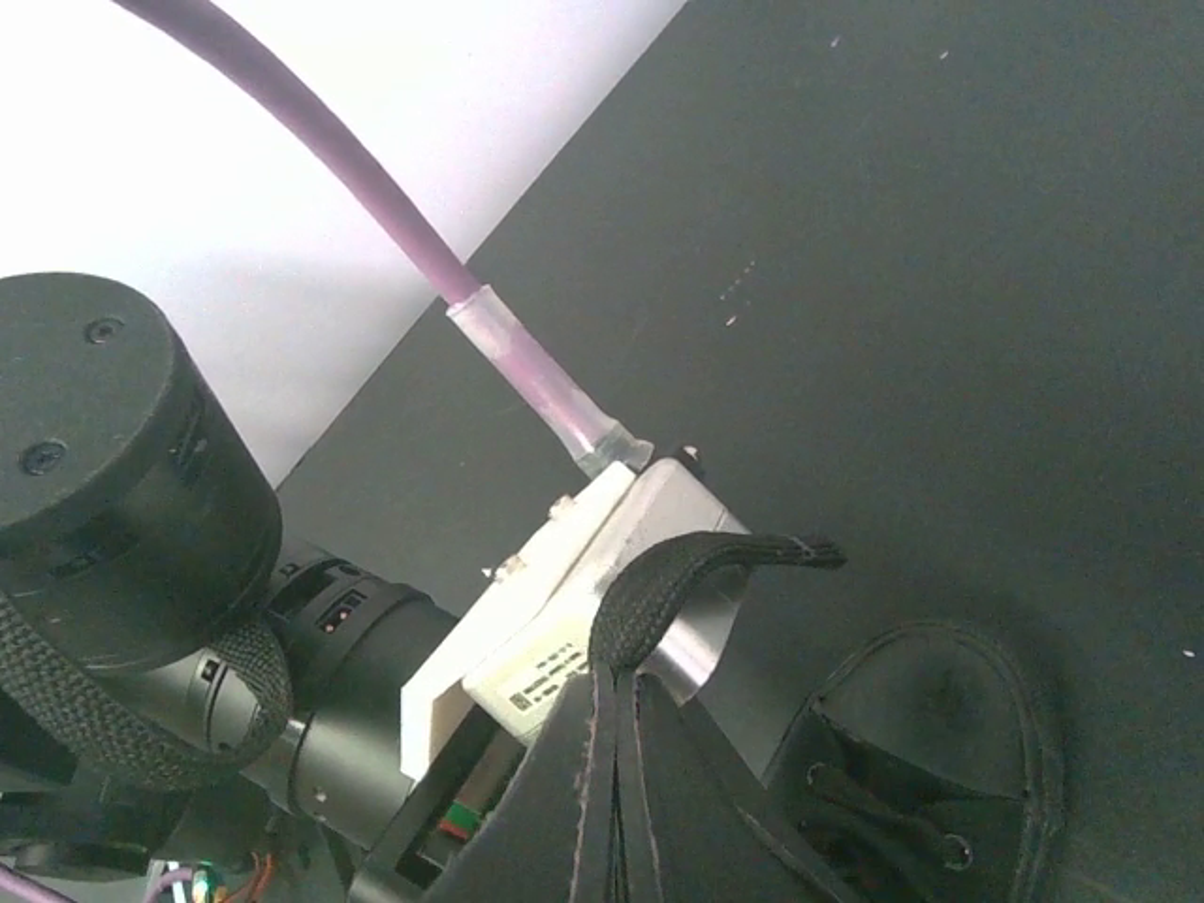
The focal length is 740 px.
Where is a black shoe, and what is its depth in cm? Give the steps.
Pixel: (917, 770)
Endpoints: (774, 762), (1060, 762)
Apparent size = 1060 - 774 = 286 px
Physical size ≈ 9.0 cm
Depth = focal length × physical size / apparent size = 740 × 9.0 / 286 = 23.3 cm
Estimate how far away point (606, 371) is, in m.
0.455
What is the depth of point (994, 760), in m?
0.219
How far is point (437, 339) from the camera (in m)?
0.578
